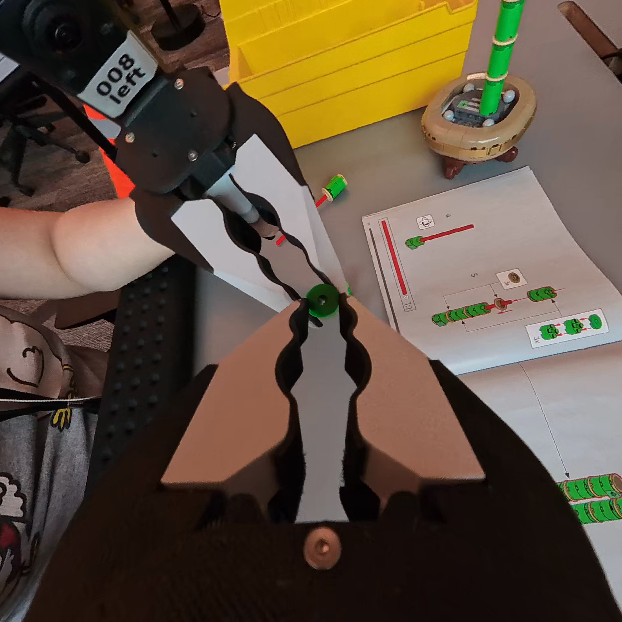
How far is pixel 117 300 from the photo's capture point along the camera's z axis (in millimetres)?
544

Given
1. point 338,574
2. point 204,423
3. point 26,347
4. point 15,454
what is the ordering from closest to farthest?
point 338,574 → point 204,423 → point 15,454 → point 26,347

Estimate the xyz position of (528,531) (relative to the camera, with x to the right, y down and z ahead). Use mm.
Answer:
(39, 39, 52)

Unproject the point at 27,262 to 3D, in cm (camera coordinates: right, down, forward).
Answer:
(-30.9, -5.2, 36.8)

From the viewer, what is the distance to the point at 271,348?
0.101 m

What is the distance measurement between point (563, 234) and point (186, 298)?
38.3 cm

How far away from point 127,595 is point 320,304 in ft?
0.402

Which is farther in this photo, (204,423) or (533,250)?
(533,250)

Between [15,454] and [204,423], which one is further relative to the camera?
[15,454]

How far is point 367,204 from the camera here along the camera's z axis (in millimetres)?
364

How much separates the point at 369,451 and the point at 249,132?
0.174 m

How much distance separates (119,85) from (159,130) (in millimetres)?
23

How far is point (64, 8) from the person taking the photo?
12.8cm

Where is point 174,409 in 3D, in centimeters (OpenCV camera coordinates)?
(-3.4, 2.5, 8.1)

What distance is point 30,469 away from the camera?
0.302 meters

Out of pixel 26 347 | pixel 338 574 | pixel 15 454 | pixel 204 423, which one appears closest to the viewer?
pixel 338 574

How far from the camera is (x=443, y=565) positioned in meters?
0.045

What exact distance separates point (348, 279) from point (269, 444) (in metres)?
0.271

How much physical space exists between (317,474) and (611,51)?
0.554m

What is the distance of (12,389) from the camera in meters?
0.318

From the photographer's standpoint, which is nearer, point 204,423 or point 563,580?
point 563,580

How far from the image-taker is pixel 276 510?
0.252 meters

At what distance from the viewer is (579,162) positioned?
0.307 meters
